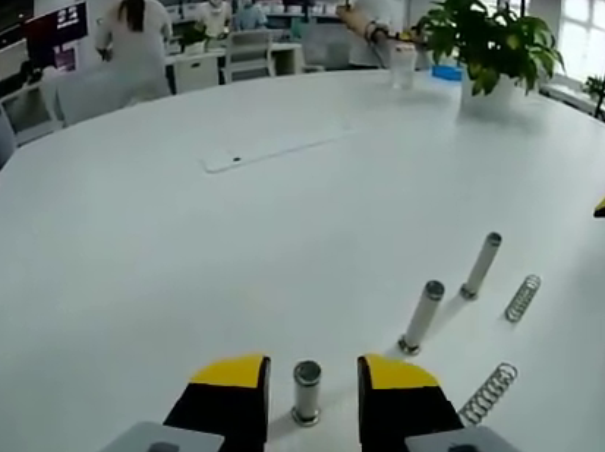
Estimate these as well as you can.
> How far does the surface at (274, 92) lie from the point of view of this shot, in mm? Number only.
799
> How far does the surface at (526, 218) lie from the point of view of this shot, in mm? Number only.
299
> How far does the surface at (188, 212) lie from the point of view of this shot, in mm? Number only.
319
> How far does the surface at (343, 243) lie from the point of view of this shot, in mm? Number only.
275
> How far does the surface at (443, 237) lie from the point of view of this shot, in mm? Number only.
279
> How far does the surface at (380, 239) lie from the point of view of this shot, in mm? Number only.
279
